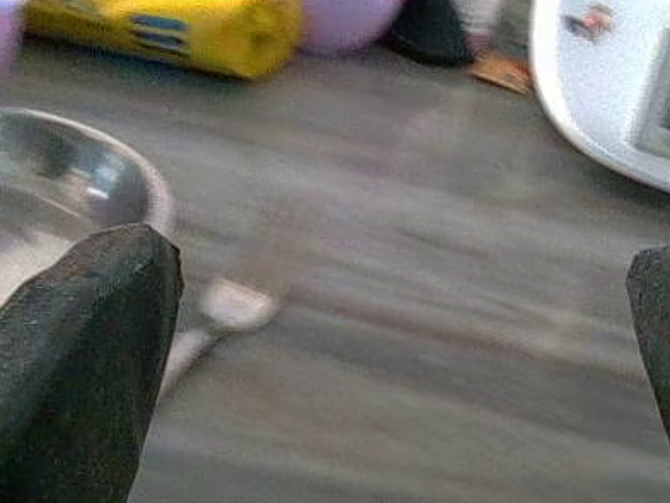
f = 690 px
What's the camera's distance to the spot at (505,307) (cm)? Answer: 27.7
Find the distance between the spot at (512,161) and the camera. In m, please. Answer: 0.425
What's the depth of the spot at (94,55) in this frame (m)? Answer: 0.442
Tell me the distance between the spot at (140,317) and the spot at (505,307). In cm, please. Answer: 21.4
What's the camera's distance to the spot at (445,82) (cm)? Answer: 54.3
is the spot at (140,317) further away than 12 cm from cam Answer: No.
